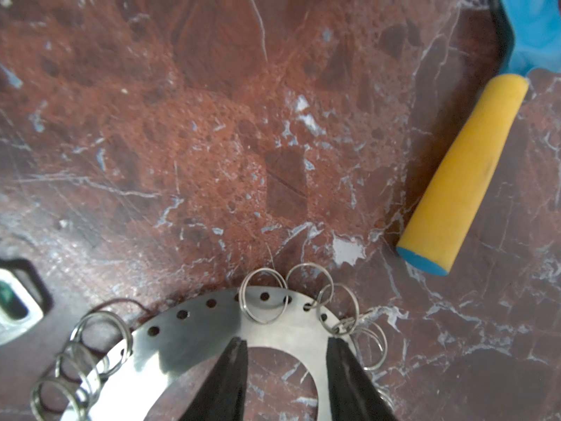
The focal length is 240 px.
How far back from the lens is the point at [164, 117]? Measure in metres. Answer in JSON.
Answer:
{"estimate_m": 0.092}
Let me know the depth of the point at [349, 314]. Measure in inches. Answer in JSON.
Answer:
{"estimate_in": 5.1}
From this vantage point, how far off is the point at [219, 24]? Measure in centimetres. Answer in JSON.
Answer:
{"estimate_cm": 9.3}
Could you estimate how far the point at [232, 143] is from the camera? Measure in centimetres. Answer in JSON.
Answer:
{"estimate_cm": 10.0}
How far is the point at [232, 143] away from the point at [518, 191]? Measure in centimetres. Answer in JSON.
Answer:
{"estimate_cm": 19.0}
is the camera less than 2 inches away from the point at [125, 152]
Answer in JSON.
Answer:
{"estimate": false}
